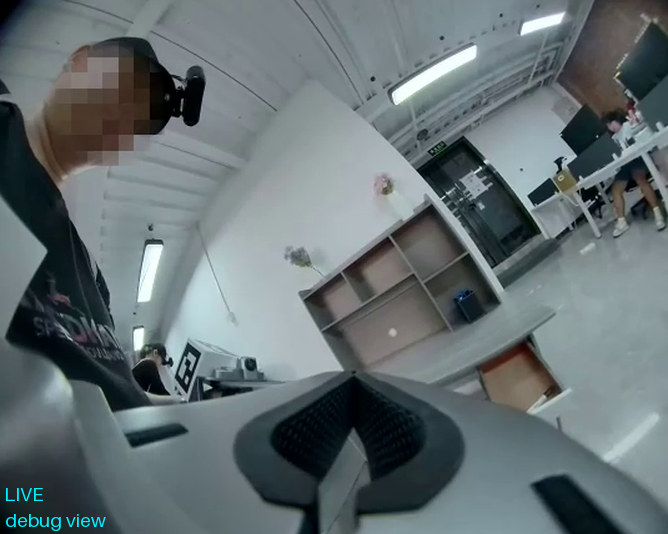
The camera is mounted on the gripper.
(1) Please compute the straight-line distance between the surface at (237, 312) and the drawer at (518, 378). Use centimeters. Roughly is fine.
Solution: I get 190 cm.
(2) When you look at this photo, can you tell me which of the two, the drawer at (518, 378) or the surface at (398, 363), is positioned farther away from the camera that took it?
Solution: It's the surface at (398, 363).
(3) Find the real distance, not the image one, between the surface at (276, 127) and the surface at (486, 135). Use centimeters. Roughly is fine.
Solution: Around 351 cm, point to point.
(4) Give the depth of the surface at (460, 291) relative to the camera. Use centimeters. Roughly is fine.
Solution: Depth: 77 cm.
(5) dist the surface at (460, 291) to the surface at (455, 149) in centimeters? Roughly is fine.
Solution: They're about 340 cm apart.
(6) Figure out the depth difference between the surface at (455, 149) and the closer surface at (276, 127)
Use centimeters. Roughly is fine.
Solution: Looks like 138 cm.
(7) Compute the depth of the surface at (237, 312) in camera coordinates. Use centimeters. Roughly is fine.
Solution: That's 162 cm.
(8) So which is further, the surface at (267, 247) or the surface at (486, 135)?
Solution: The surface at (486, 135) is further.
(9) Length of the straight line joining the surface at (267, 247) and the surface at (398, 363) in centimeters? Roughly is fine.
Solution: Looks like 116 cm.
